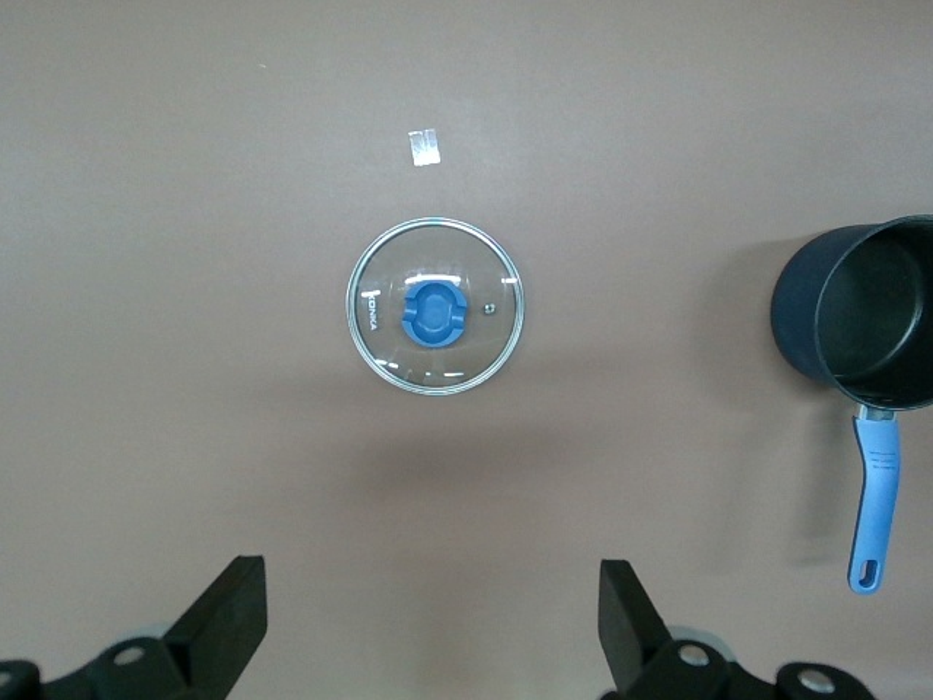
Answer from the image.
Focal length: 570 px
- How wide is the blue knob where the fingers would close on it? Answer in a sentence.
- The real width of the blue knob is roughly 2.1 in.
- What distance is the blue knob from the camera at? Answer in a sentence.
- From the viewpoint of this photo, the blue knob is 19.6 in away.
